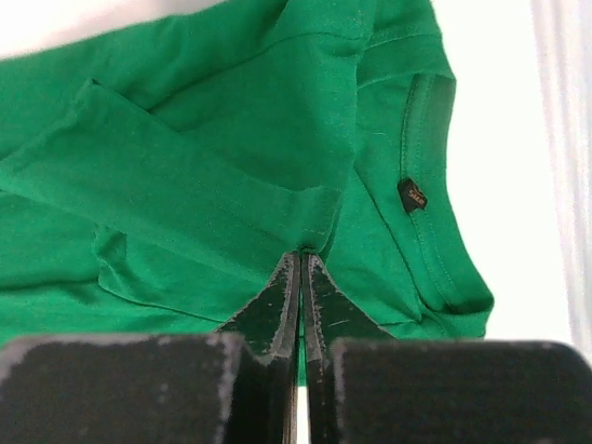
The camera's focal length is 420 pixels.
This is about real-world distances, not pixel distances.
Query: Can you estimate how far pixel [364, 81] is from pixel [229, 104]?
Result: Roughly 73 millimetres in a straight line.
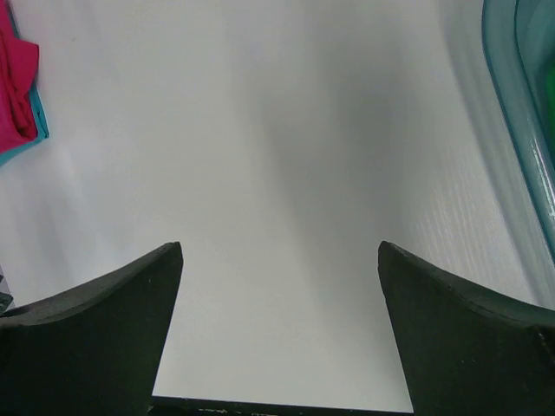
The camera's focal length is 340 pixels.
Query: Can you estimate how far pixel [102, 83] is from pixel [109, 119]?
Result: Roughly 46 millimetres in a straight line.
